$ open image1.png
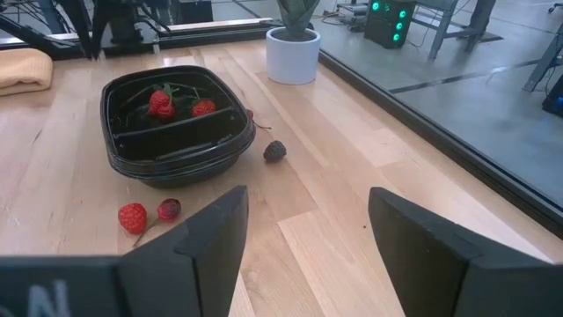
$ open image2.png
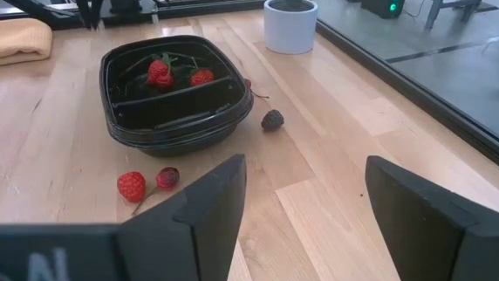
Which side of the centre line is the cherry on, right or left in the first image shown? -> Left.
